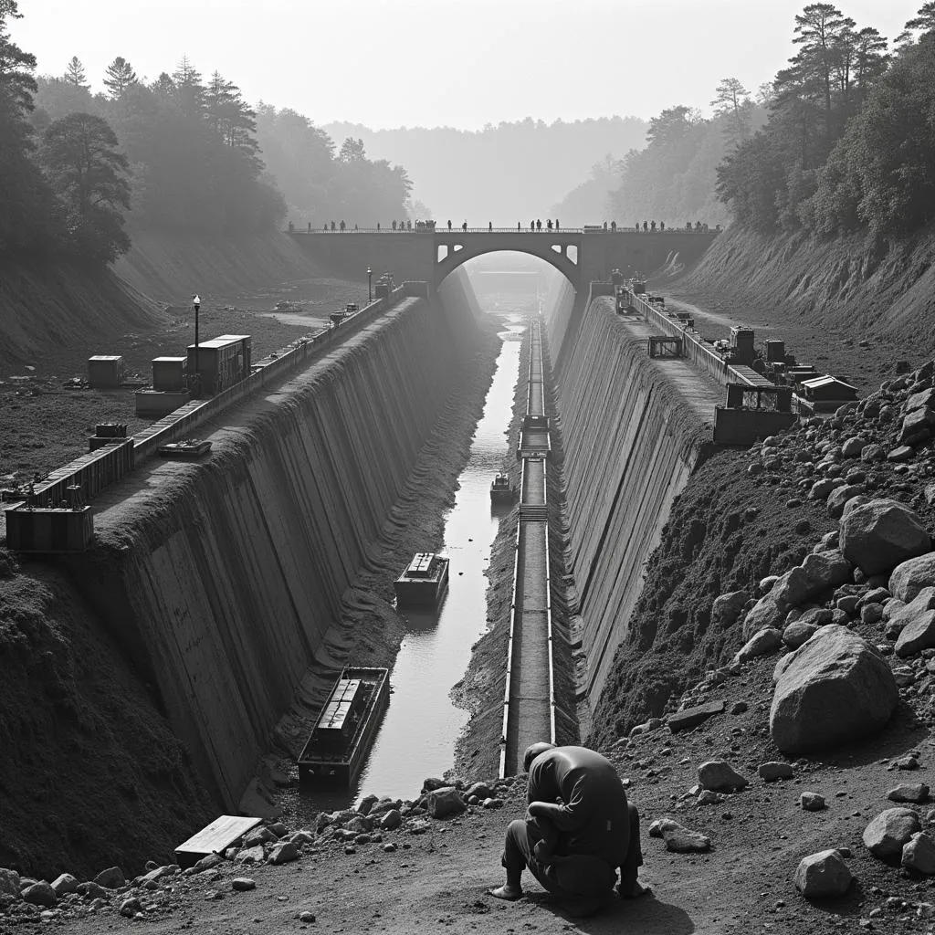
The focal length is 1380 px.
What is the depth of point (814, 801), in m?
15.953
